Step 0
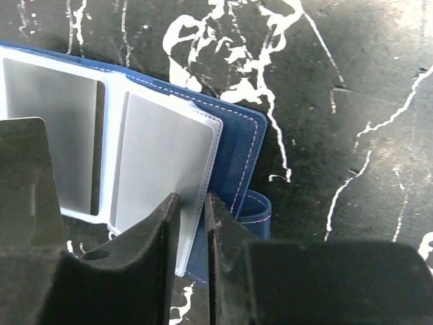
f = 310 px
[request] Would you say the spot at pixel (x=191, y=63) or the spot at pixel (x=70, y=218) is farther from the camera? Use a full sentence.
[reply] Between the spot at pixel (x=70, y=218) and the spot at pixel (x=191, y=63), the one that lies farther from the camera is the spot at pixel (x=70, y=218).
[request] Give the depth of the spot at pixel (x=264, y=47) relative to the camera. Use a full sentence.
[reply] Measured from the camera, the spot at pixel (x=264, y=47) is 129 mm away.
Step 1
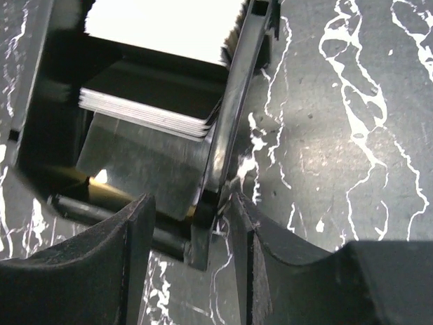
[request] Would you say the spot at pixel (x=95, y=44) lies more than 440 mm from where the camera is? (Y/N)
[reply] N
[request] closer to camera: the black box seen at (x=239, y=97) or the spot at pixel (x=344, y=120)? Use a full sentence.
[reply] Between the black box seen at (x=239, y=97) and the spot at pixel (x=344, y=120), the one closer to the camera is the black box seen at (x=239, y=97).
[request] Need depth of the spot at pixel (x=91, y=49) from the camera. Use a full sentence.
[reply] The camera is separated from the spot at pixel (x=91, y=49) by 187 mm.
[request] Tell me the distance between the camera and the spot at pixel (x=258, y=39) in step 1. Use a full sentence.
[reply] Measured from the camera, the spot at pixel (x=258, y=39) in step 1 is 141 mm away.
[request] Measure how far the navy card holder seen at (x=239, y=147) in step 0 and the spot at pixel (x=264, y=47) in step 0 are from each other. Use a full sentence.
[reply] The real-world distance between the navy card holder seen at (x=239, y=147) in step 0 and the spot at pixel (x=264, y=47) in step 0 is approximately 44 mm.
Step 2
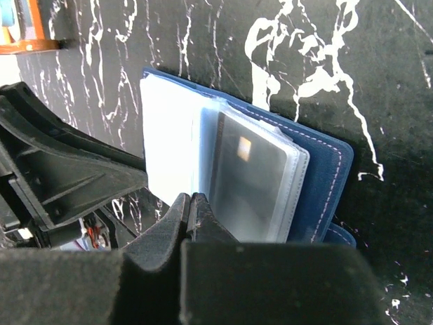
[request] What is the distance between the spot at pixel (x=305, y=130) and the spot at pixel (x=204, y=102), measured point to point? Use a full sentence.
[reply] Measured point to point, the spot at pixel (x=305, y=130) and the spot at pixel (x=204, y=102) are 62 mm apart.
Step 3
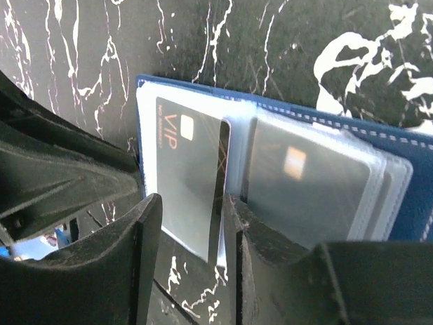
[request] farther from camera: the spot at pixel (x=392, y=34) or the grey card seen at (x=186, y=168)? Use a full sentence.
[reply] In this photo, of the spot at pixel (x=392, y=34) and the grey card seen at (x=186, y=168), the more distant one is the grey card seen at (x=186, y=168).
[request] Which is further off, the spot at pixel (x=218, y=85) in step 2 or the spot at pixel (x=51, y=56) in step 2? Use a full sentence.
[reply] Out of the spot at pixel (x=218, y=85) in step 2 and the spot at pixel (x=51, y=56) in step 2, the one further from the camera is the spot at pixel (x=51, y=56) in step 2.
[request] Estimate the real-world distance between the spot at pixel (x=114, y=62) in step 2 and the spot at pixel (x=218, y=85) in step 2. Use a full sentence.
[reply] The distance separating the spot at pixel (x=114, y=62) in step 2 and the spot at pixel (x=218, y=85) in step 2 is roughly 132 mm.
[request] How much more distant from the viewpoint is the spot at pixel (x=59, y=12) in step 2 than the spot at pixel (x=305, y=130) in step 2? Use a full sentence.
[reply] Taking the spot at pixel (x=305, y=130) in step 2 as the reference, the spot at pixel (x=59, y=12) in step 2 is farther away by 185 mm.
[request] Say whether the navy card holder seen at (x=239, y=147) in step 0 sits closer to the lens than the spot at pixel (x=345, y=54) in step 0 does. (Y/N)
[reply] N
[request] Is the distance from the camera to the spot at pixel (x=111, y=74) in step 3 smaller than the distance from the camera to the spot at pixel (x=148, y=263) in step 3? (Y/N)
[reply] N
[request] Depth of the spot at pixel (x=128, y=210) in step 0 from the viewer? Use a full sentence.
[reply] The camera sees the spot at pixel (x=128, y=210) in step 0 at a depth of 180 mm.
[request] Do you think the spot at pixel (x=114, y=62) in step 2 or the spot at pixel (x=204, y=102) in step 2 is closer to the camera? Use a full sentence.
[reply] Between the spot at pixel (x=114, y=62) in step 2 and the spot at pixel (x=204, y=102) in step 2, the one that comes first in depth is the spot at pixel (x=204, y=102) in step 2.
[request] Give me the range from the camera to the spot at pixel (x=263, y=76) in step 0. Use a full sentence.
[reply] The spot at pixel (x=263, y=76) in step 0 is at a depth of 134 mm.
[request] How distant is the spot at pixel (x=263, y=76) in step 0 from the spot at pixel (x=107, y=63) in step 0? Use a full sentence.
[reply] The direct distance between the spot at pixel (x=107, y=63) in step 0 and the spot at pixel (x=263, y=76) in step 0 works out to 78 mm.
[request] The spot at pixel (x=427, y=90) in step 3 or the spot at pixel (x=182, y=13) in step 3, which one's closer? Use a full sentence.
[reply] Weighing the spot at pixel (x=182, y=13) in step 3 against the spot at pixel (x=427, y=90) in step 3 for camera distance, the nearer is the spot at pixel (x=427, y=90) in step 3.
